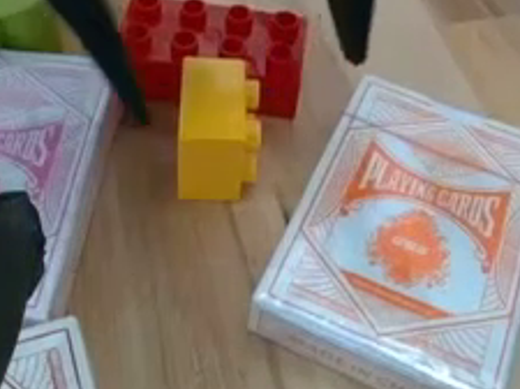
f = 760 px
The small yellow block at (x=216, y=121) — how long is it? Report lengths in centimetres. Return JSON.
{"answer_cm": 4.3}

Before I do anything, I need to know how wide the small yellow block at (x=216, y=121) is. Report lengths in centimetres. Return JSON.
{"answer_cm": 2.4}

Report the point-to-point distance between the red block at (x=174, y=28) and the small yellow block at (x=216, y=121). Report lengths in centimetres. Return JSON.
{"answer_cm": 5.5}

